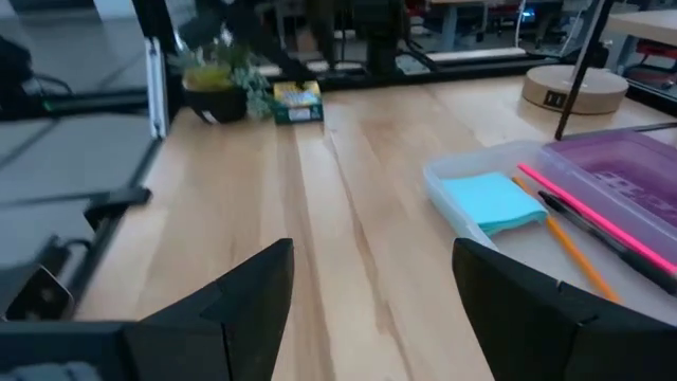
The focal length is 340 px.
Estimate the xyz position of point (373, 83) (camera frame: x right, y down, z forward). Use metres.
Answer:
(0.061, -0.194, 0.609)

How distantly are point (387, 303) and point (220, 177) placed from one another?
24.5cm

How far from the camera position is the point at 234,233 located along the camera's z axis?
0.317 metres

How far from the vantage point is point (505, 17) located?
3.420 m

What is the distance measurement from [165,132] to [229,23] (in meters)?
0.263

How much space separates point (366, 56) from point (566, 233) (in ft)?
1.507

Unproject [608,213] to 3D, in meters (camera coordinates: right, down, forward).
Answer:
(0.226, 0.018, 0.284)

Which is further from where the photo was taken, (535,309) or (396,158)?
(396,158)

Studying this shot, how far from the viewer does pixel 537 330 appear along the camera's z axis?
6.7 cm

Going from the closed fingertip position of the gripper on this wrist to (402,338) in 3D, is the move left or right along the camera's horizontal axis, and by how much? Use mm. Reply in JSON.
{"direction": "right", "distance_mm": 32}

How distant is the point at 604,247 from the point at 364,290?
0.204 metres

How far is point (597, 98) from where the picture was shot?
487 millimetres

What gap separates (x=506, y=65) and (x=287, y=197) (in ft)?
1.729

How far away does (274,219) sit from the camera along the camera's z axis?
33.2cm

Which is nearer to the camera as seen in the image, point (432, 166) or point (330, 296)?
point (330, 296)

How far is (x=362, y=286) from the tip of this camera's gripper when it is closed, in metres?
0.165

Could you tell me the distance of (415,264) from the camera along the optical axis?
0.280m

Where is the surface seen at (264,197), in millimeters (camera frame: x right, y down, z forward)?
(-79, 6, 361)

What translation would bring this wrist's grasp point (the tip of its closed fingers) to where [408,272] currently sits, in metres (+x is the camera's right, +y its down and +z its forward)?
(0.045, 0.046, 0.164)

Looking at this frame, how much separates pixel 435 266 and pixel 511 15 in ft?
13.111

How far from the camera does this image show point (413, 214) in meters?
0.331

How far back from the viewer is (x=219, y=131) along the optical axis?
1.614ft

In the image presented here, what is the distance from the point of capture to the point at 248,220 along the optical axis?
1.087 ft

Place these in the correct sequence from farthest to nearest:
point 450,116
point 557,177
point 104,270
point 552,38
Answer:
point 552,38 → point 450,116 → point 557,177 → point 104,270

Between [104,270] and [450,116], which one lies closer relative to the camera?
[104,270]

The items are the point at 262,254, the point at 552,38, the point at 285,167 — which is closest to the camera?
the point at 262,254

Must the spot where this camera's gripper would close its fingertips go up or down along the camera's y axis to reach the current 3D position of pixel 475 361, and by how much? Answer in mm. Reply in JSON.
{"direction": "down", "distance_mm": 89}
